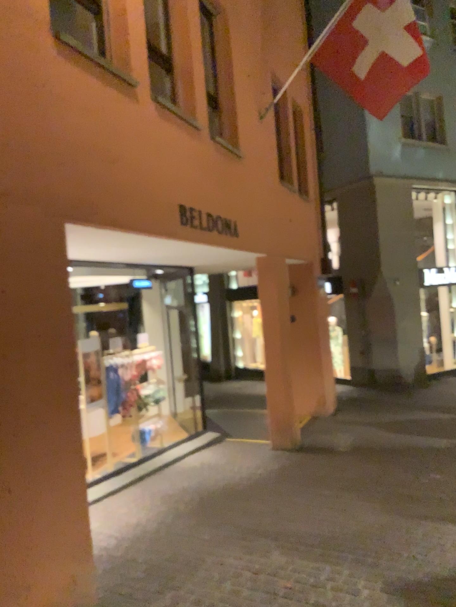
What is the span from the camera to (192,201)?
4.19 meters

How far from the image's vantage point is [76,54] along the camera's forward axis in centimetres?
292

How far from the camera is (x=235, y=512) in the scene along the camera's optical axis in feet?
14.3

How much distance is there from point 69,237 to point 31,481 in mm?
1278

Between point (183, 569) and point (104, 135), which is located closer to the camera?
point (104, 135)

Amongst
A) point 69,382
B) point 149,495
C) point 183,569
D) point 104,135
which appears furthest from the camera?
point 149,495

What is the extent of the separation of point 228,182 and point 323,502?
120 inches

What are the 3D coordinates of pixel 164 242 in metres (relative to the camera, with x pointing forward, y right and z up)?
(3.98, -0.49, 0.43)

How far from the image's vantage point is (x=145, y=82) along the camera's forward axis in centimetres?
369

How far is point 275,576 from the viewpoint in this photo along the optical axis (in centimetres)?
327

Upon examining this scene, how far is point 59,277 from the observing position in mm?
2625

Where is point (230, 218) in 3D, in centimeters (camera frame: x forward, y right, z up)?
(485, 3, 74)

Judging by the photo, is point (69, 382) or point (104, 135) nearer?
point (69, 382)

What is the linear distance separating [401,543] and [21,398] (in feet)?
9.57

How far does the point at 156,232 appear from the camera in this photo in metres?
3.69

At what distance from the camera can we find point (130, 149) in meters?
3.40

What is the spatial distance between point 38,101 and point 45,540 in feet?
7.02

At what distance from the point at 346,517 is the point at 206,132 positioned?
3539 mm

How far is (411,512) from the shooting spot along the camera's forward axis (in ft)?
14.1

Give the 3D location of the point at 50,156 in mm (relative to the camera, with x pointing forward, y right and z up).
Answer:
(2652, -914, 726)

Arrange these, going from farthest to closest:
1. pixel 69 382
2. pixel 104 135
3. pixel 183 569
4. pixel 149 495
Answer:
1. pixel 149 495
2. pixel 183 569
3. pixel 104 135
4. pixel 69 382

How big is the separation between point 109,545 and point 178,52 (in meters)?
4.07
